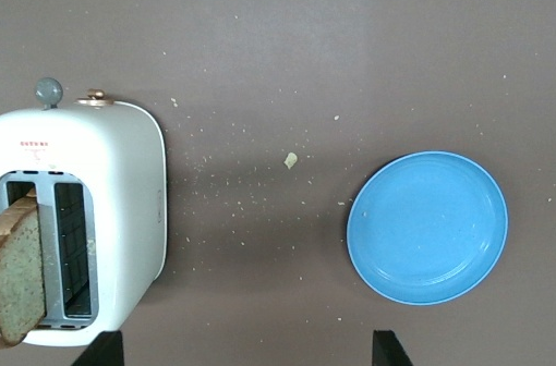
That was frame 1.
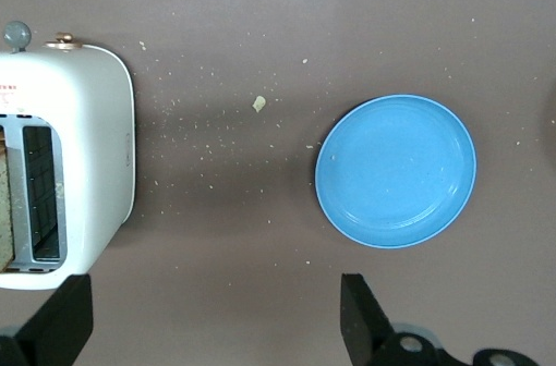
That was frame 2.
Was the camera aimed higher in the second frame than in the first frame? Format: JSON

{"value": "no"}

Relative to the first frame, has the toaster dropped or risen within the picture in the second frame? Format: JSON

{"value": "risen"}

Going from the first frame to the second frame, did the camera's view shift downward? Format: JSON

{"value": "yes"}

